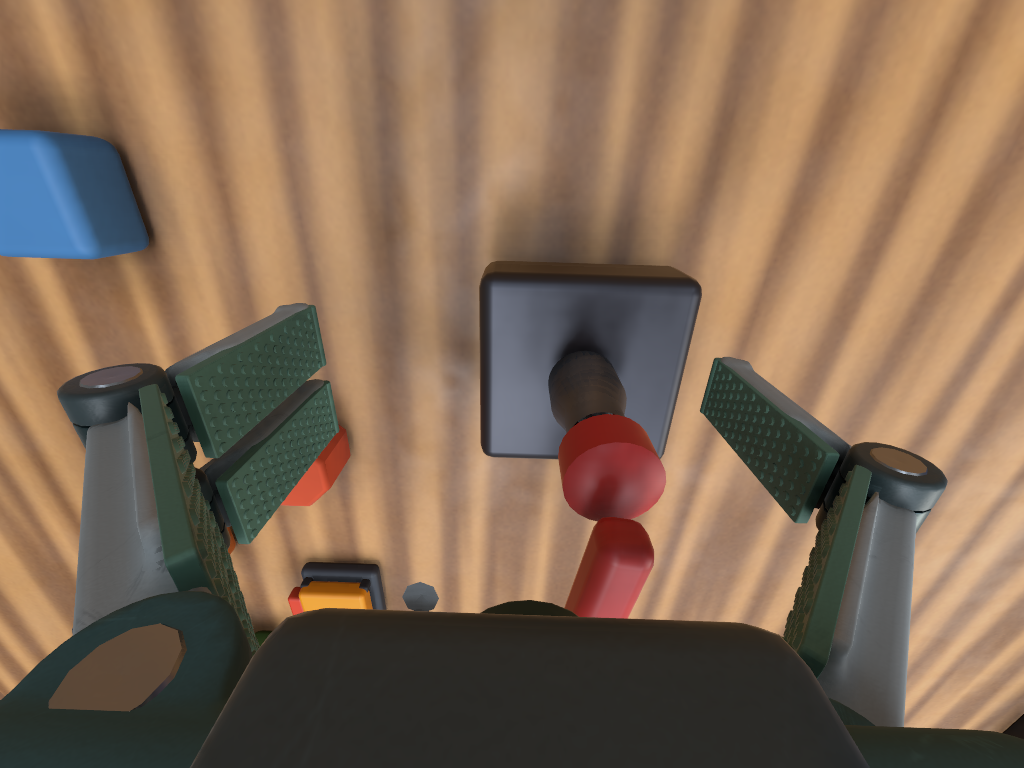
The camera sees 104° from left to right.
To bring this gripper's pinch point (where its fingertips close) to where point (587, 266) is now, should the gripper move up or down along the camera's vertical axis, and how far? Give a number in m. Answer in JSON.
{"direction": "up", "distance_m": 0.060}

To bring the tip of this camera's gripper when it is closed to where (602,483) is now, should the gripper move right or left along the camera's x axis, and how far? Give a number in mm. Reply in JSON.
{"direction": "right", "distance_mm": 28}

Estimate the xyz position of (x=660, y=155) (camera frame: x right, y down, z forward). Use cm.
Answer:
(8.3, -12.7, 22.4)

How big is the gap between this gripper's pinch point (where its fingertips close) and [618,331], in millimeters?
61

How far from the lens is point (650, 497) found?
139 millimetres

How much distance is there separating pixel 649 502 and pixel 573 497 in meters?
0.027

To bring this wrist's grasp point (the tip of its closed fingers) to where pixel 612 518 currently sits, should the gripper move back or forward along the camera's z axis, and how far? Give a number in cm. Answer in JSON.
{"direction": "back", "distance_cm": 4.9}

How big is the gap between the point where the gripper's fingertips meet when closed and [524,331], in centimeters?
3.5

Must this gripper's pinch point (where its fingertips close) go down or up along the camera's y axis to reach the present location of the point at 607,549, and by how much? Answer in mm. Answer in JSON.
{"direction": "down", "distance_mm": 51}

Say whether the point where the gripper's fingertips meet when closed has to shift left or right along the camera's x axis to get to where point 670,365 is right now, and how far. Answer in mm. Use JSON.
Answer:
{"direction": "right", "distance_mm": 80}

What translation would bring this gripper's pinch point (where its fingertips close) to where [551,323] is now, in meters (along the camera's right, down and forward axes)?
(0.017, -0.028, 0.024)

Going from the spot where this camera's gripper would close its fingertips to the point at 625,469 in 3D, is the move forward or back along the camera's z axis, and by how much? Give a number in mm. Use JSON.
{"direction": "back", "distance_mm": 43}

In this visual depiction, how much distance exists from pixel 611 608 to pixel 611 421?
0.060 m

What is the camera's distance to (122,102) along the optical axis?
21.8 cm

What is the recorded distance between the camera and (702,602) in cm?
39.2

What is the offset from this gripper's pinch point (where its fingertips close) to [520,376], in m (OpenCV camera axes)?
(0.002, -0.002, 0.037)

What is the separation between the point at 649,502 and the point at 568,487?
0.029 m

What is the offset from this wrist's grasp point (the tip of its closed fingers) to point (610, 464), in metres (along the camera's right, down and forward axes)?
(0.030, 0.029, -0.043)

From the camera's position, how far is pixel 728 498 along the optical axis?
0.334 m

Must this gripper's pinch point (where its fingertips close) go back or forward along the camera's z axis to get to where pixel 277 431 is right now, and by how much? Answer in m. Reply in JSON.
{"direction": "back", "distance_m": 0.034}
